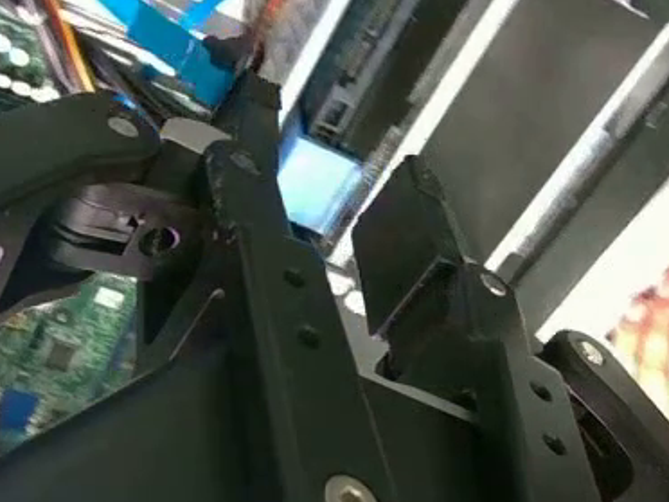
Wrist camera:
(1) How far into the scene is pixel (648, 123), counting from the camera?
Solution: Approx. 19 centimeters.
(2) Guess how far pixel (89, 225) is from the lens.
Solution: Approx. 10 centimeters.
(3) In this image, which is closer: pixel (517, 148) or pixel (209, 62)?
Solution: Pixel (209, 62).
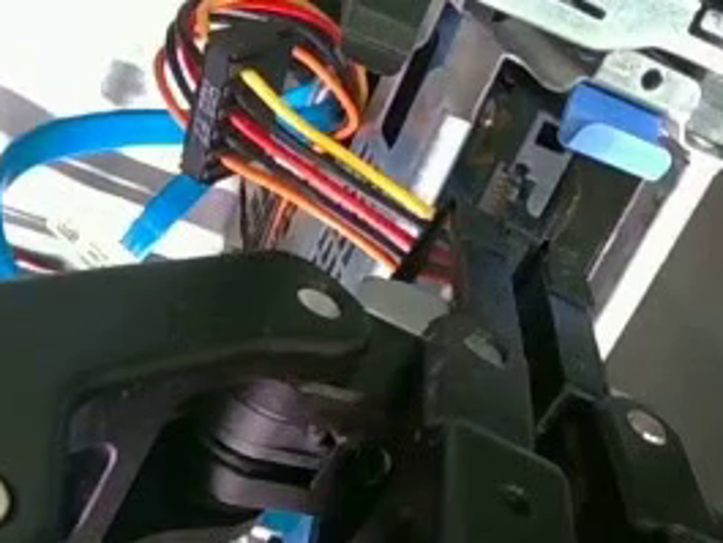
(4) How far into the scene is pixel (244, 347), counting from the camera?
Solution: Approx. 10 centimeters.
(5) Guess how far pixel (334, 508) is from the lens.
Solution: Approx. 12 centimeters.
(6) In this image, which is closer: pixel (162, 440) or pixel (148, 4)?
Solution: Pixel (162, 440).
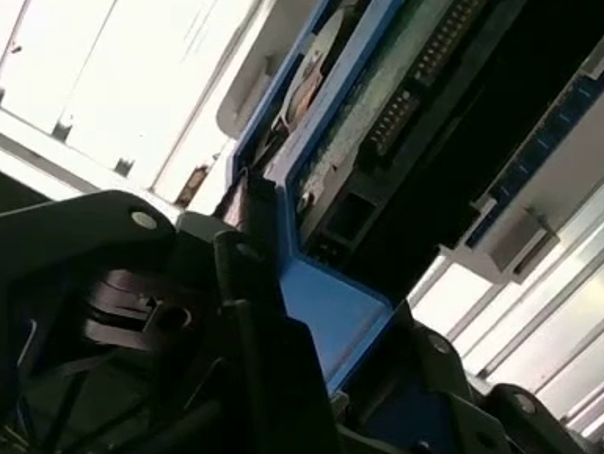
(7) How far into the scene is pixel (159, 401), counting from the camera?
Solution: Approx. 10 centimeters.
(8) Guess how far pixel (292, 93) is from the lens.
Solution: Approx. 23 centimeters.
(9) In this image, which is closer: pixel (325, 32) or pixel (220, 223)?
Solution: Pixel (220, 223).
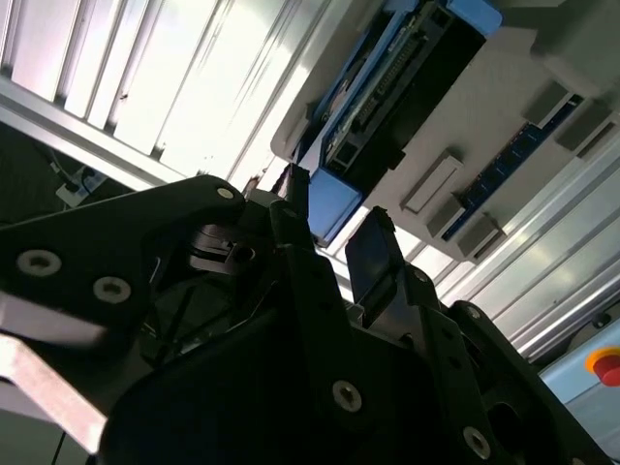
(10) How far into the scene is pixel (515, 155), counting from the camera?
Solution: Approx. 28 centimeters.
(11) Guess how far pixel (23, 121) is from the lens.
Solution: Approx. 30 centimeters.
(12) In this image, which is closer: pixel (354, 266) or pixel (585, 179)?
Solution: Pixel (354, 266).
